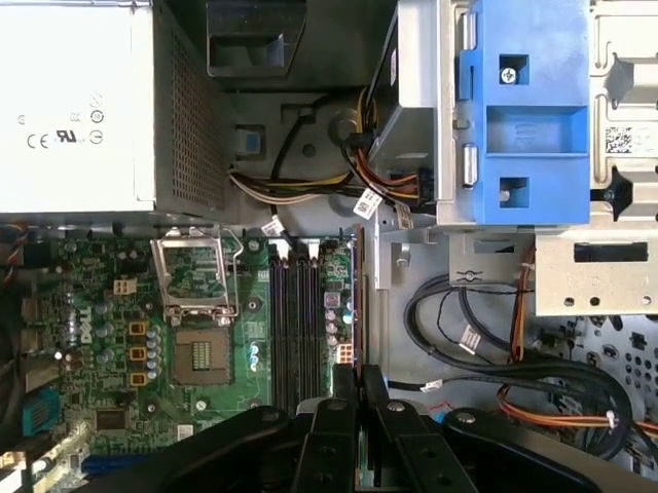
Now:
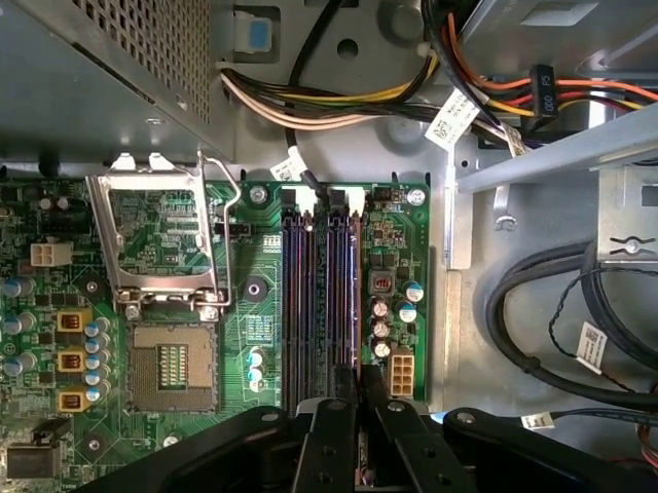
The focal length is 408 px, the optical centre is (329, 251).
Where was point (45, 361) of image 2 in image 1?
[119, 354]
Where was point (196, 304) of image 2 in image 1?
[216, 315]
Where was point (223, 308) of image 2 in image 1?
[233, 318]
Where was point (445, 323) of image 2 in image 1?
[377, 323]
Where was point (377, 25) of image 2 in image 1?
[327, 134]
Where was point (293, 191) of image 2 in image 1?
[275, 245]
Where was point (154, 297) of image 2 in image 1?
[189, 311]
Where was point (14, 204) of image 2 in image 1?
[100, 255]
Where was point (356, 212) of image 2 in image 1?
[314, 257]
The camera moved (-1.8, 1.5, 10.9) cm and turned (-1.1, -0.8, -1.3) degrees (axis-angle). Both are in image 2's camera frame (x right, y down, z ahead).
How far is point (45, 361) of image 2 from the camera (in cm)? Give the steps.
Same point in image 1: (119, 354)
Lens distortion: small
Without the rotation = (119, 354) rotated by (1.1, 0.8, 1.3) degrees = (125, 340)
Parallax in x = 125 - 45 = 80 px
Pixels from centre = 125 - 329 = -204 px
Depth = (focal length * move right - pixels from centre * move ahead) / parallax = (408 * (-1.8) - (-204) * 10.9) / 80 = (-734.4 - (-2223.6)) / 80 = 1489.2 / 80 = 18.6 cm
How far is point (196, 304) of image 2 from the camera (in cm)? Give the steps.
Same point in image 1: (216, 315)
Lens distortion: small
Without the rotation = (216, 315) rotated by (1.1, 0.8, 1.3) degrees = (221, 304)
Parallax in x = 221 - 196 = 25 px
Pixels from centre = 221 - 329 = -108 px
Depth = (focal length * move right - pixels from centre * move ahead) / parallax = (408 * (-1.8) - (-108) * 10.9) / 25 = (-734.4 - (-1177.2)) / 25 = 442.8 / 25 = 17.7 cm
